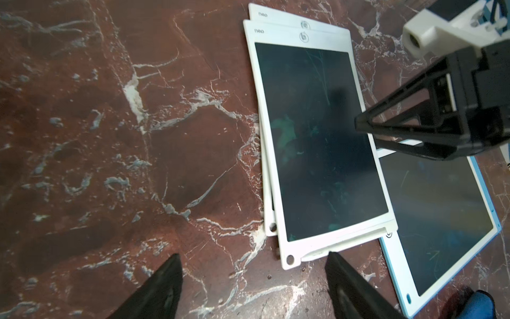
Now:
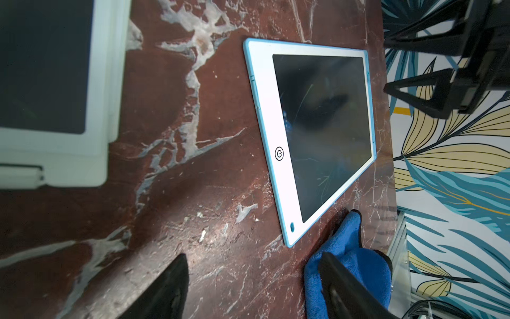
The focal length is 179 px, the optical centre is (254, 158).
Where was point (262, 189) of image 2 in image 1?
[377, 260]
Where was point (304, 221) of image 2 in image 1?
[419, 294]
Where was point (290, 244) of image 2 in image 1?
[409, 315]
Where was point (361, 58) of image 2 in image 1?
hidden
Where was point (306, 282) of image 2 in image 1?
out of view
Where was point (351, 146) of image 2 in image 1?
[461, 218]
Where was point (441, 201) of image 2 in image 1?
out of view
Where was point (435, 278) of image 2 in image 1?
out of view
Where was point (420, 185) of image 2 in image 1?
out of view
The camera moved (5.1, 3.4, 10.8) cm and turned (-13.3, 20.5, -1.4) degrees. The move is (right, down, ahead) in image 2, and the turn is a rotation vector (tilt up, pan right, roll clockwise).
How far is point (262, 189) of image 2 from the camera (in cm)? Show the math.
Match in image 1: (377, 260)
Lens distortion: small, but non-square pixels can throw off triangulation
Estimated depth ~ 16.8 cm
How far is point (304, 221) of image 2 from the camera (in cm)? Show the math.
Match in image 1: (419, 294)
Lens distortion: small, but non-square pixels can throw off triangulation
Estimated depth ~ 20.2 cm
